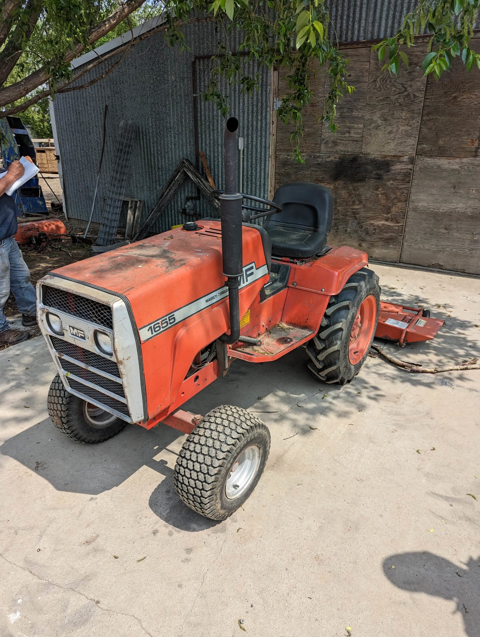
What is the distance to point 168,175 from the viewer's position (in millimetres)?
8289

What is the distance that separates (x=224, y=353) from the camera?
2.83 metres

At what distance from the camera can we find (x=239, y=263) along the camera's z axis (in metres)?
2.45

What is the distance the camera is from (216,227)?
3.12 meters

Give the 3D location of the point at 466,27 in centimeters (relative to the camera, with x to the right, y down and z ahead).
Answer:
(137, -176, 266)

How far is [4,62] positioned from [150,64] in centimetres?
358

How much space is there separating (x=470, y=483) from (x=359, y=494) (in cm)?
72

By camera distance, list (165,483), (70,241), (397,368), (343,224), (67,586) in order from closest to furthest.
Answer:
(67,586) → (165,483) → (397,368) → (343,224) → (70,241)

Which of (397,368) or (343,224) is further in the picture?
(343,224)

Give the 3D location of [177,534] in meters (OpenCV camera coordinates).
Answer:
(-0.34, 1.19, 2.43)

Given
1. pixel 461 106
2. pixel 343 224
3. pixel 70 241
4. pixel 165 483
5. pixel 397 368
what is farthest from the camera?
pixel 70 241

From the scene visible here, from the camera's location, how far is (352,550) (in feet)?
7.61

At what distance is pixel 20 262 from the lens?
4961 mm

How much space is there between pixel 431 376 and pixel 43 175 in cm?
1789

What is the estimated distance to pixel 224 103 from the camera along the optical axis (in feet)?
20.0

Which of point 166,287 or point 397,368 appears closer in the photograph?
point 166,287

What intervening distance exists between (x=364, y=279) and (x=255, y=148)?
434 cm

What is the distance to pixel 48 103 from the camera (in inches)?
352

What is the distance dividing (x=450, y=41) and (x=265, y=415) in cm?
282

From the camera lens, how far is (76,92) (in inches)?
357

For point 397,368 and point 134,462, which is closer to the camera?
point 134,462

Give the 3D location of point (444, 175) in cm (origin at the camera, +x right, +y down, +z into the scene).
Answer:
(285, -200, 616)

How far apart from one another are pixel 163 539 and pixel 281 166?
6180 mm
